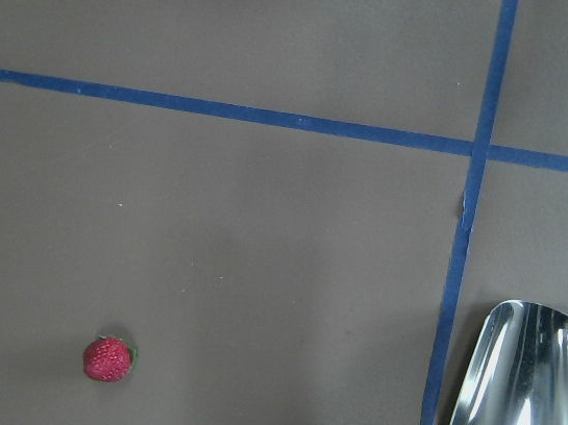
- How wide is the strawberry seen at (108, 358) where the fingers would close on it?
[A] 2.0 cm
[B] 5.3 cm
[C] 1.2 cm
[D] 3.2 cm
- [D]
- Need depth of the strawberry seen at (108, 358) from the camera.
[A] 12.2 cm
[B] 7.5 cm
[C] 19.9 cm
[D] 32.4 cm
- [D]
